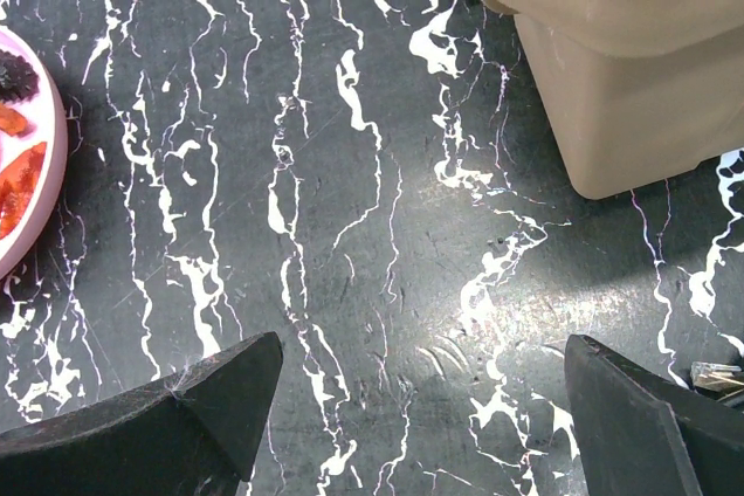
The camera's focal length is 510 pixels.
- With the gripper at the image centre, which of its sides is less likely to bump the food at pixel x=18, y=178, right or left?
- right
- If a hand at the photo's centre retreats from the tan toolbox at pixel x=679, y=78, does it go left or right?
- left
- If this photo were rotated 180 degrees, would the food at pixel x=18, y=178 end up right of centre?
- yes
